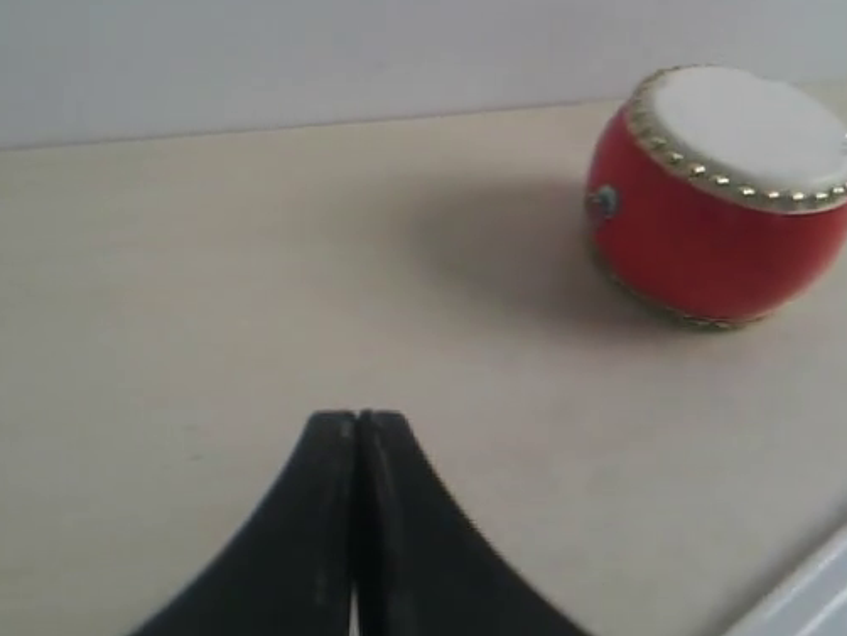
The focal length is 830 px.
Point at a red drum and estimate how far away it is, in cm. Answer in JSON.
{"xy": [724, 177], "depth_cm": 42.1}
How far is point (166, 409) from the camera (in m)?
0.421
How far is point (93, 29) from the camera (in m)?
0.498
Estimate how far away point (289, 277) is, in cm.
49.5
